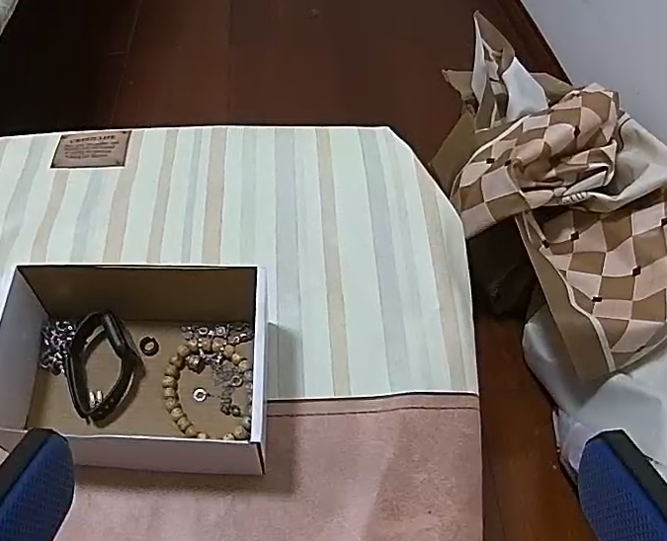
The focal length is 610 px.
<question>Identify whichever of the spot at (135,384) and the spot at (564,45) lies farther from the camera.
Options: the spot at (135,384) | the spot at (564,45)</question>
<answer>the spot at (564,45)</answer>
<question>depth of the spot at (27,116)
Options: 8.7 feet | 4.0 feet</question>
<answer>4.0 feet</answer>
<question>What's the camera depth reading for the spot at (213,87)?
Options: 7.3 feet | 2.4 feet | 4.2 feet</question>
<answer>4.2 feet</answer>
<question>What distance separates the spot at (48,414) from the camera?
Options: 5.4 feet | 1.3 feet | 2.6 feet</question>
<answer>1.3 feet</answer>
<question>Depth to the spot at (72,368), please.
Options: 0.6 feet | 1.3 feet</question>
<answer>1.3 feet</answer>
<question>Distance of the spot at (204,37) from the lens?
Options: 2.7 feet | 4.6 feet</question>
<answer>4.6 feet</answer>
